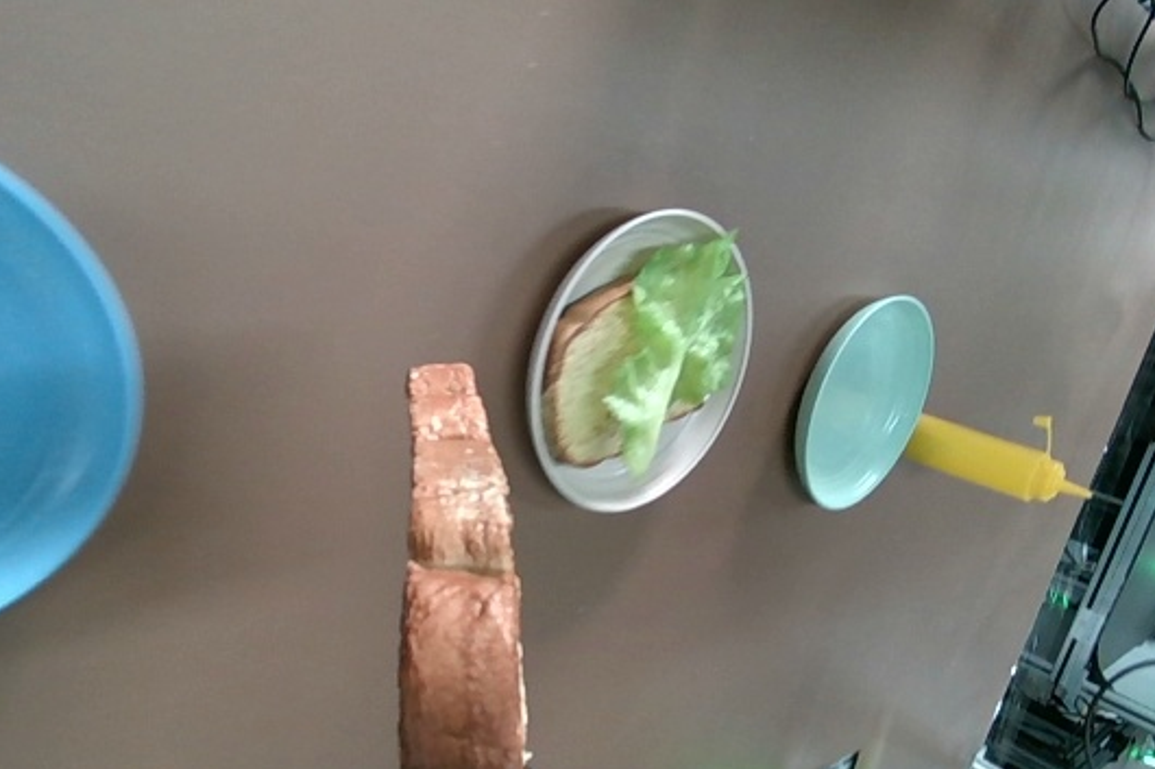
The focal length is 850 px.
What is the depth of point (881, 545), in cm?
93.6
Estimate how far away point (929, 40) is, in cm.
64.6
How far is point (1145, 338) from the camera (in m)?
1.309
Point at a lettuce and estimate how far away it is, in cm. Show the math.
Position in the image: (689, 299)
Edge pixels: (647, 469), (704, 243)
Span in pixels = √((704 - 647)² + (469 - 243)²) = 233 px
Actual span ≈ 14.6 cm
Distance = focal length · actual span / span in pixels = 850 · 14.6 / 233 = 53.3 cm
